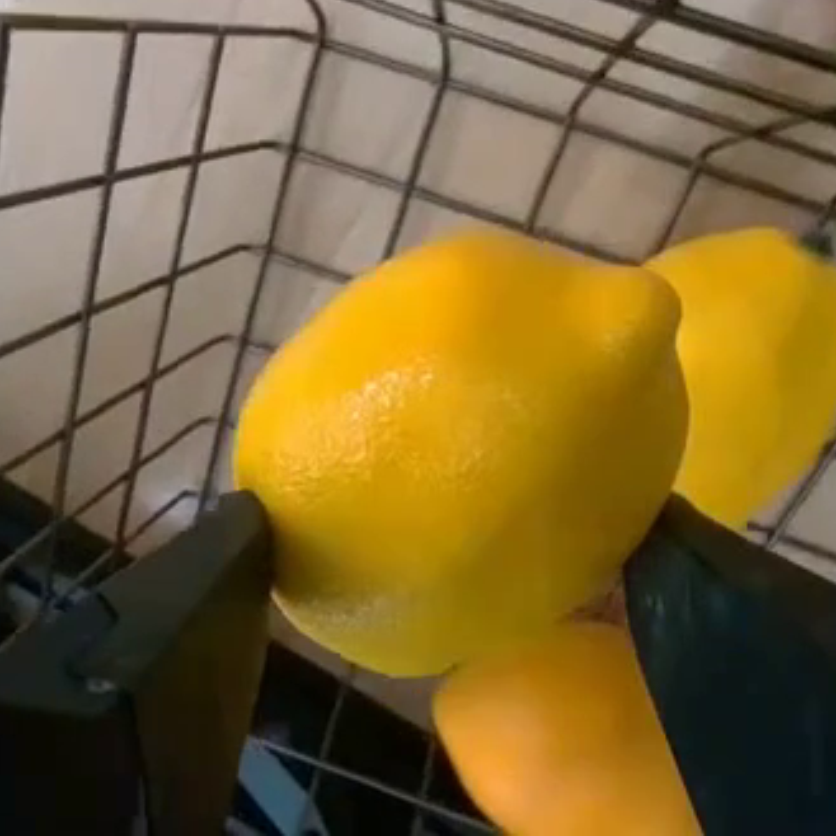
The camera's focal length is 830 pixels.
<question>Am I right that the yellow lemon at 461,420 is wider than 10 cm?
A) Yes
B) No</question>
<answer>B</answer>
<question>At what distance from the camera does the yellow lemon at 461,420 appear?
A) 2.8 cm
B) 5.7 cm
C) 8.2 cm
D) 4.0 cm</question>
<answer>C</answer>
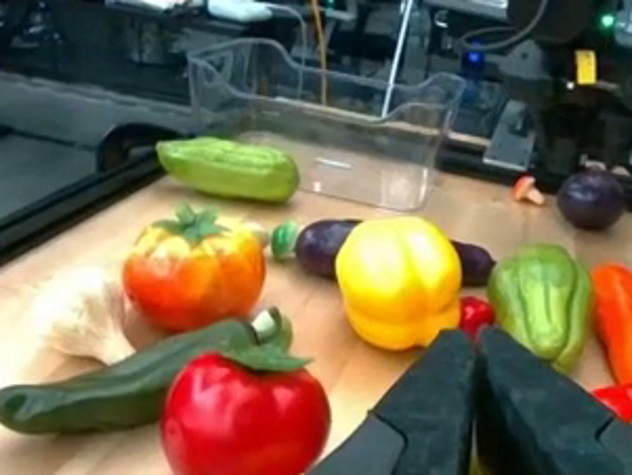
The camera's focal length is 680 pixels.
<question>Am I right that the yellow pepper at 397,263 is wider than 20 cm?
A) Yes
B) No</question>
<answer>B</answer>
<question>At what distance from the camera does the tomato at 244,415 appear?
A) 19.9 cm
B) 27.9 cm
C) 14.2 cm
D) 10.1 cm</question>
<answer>B</answer>
